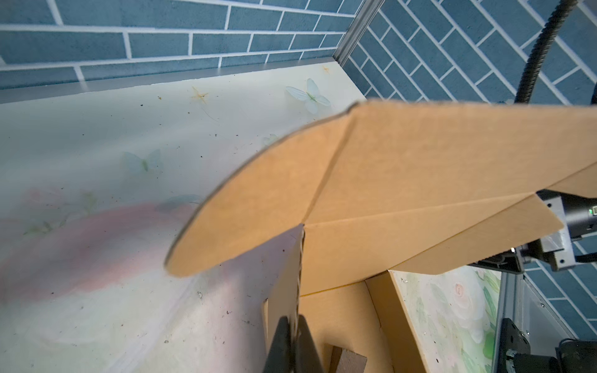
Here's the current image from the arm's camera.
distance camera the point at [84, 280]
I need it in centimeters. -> 19.5 cm
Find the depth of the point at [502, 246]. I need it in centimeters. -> 15.7 cm
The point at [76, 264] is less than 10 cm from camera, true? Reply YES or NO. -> NO
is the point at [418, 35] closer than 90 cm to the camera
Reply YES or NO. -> YES
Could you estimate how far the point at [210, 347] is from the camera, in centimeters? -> 21.7 cm
